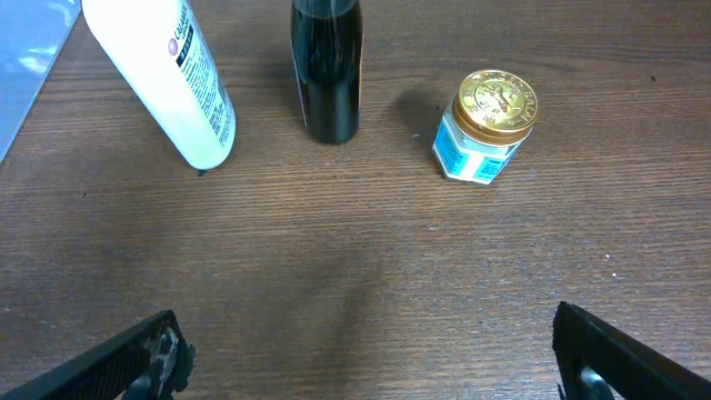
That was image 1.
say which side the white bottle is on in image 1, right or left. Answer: Left
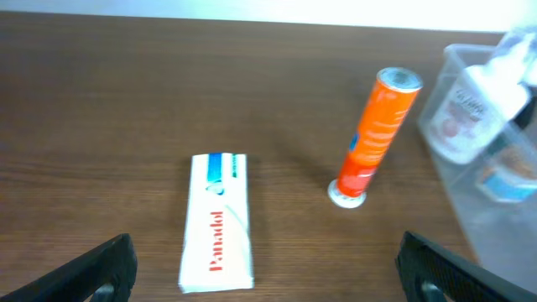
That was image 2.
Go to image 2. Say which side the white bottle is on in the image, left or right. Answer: Right
